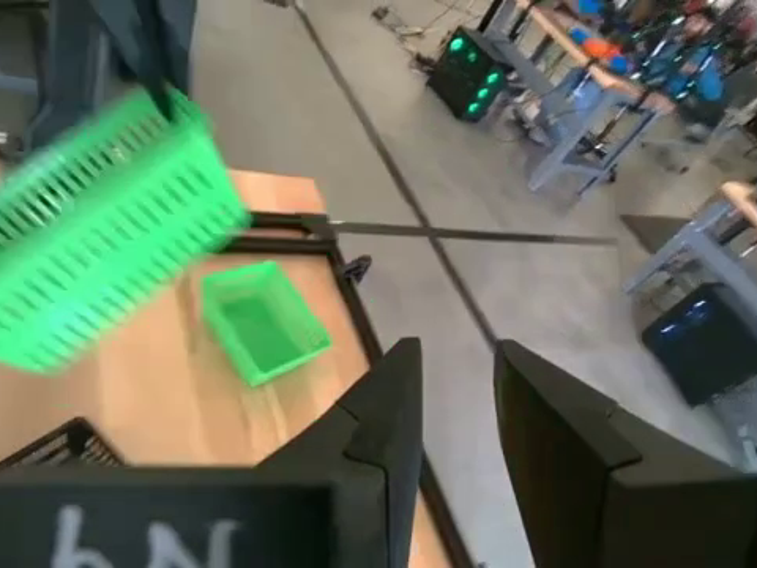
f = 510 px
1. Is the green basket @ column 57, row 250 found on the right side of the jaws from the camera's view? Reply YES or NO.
NO
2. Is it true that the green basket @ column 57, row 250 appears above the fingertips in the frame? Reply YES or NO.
YES
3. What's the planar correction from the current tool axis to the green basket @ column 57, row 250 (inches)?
left by 8.4 in, down by 1.2 in
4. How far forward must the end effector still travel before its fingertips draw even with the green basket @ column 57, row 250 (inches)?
7.4 in
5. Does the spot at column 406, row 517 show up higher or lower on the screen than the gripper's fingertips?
lower
